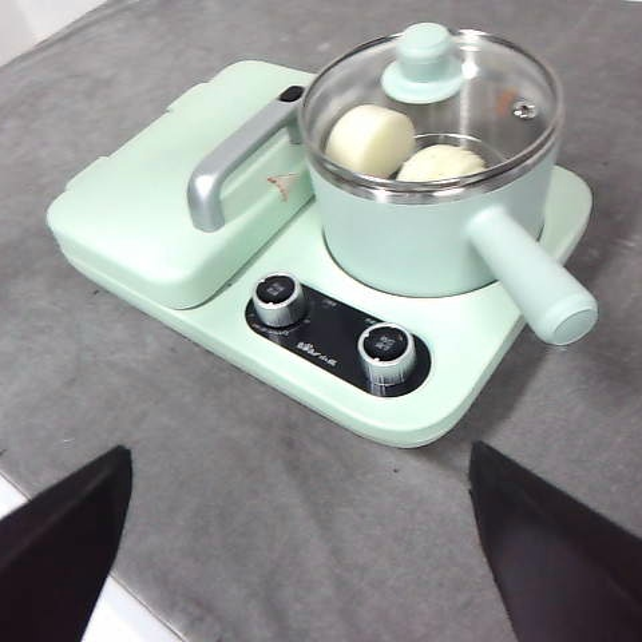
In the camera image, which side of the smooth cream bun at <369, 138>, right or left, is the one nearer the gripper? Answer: left
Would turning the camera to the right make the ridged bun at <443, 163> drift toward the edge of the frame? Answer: no
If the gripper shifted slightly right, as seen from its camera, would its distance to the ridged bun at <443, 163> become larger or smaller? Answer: smaller
